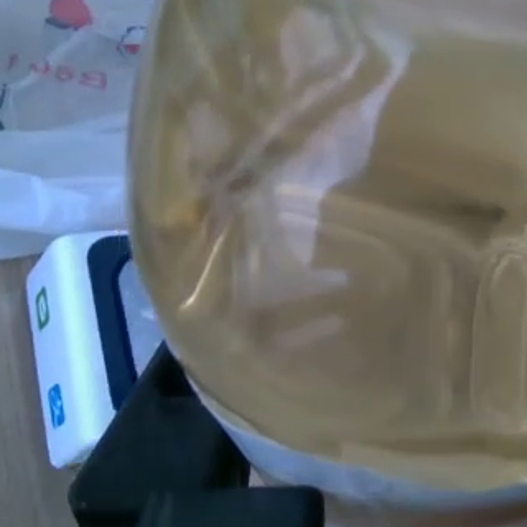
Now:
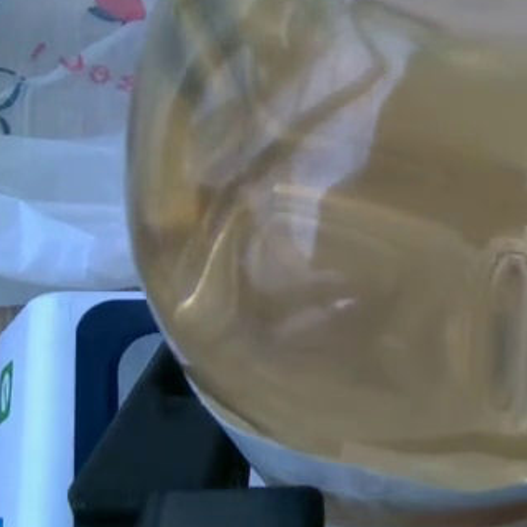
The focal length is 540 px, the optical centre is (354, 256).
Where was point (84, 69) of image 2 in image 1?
[51, 71]
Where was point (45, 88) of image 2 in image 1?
[23, 90]
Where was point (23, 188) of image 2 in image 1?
[23, 169]
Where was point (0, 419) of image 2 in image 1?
[42, 325]
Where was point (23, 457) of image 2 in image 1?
[66, 339]
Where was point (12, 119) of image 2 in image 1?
[3, 118]
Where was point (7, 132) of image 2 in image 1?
[2, 128]
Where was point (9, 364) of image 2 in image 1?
[41, 289]
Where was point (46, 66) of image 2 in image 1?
[21, 72]
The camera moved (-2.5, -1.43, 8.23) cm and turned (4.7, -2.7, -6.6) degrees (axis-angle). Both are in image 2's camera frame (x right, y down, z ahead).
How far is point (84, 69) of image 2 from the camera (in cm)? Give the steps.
Same point in image 1: (51, 71)
Lens distortion: small
Corrected for the turn = (51, 71) rotated by (-4.7, 2.7, 6.6) degrees = (110, 93)
Disparity in x = 110 - 84 = 26 px
Pixels from centre = 110 - 354 = -244 px
Depth = (focal length · move right - pixels from centre · move ahead) / disparity = (540 · (-2.5) - (-244) · 8.23) / 26 = (-1350 - (-2008.12)) / 26 = 658.12 / 26 = 25.3 cm
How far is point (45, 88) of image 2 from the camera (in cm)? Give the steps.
Same point in image 1: (23, 90)
Lens distortion: small
Corrected for the turn = (23, 90) rotated by (-4.7, 2.7, 6.6) degrees = (82, 108)
Disparity in x = 82 - 45 = 37 px
Pixels from centre = 82 - 354 = -272 px
Depth = (focal length · move right - pixels from centre · move ahead) / disparity = (540 · (-2.5) - (-272) · 8.23) / 37 = (-1350 - (-2238.56)) / 37 = 888.56 / 37 = 24.0 cm
